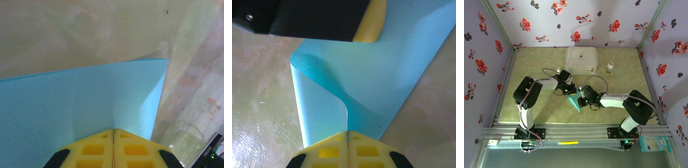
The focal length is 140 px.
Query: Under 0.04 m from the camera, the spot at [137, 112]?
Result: no
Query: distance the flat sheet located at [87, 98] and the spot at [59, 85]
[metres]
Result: 0.017
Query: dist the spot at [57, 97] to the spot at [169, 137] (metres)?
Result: 0.151
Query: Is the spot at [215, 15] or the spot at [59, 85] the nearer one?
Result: spot at [59, 85]
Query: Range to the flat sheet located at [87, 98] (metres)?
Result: 0.072
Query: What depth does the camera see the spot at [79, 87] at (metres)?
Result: 0.067
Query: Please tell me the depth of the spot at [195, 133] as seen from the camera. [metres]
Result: 0.241
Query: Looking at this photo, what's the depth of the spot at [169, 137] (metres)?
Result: 0.164
